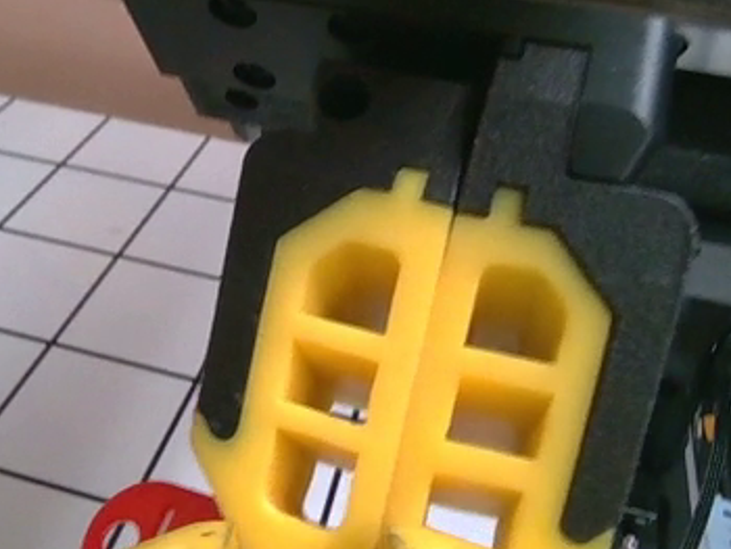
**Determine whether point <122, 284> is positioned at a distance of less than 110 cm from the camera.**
yes

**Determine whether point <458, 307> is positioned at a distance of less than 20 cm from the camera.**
yes

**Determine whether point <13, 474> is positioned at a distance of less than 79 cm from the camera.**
yes

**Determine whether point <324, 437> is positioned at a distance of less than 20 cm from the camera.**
yes

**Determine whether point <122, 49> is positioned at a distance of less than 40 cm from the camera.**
no

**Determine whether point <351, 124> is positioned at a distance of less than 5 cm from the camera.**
no

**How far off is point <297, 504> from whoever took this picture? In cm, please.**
10.9 cm

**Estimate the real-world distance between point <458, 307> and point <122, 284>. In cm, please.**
50.6 cm

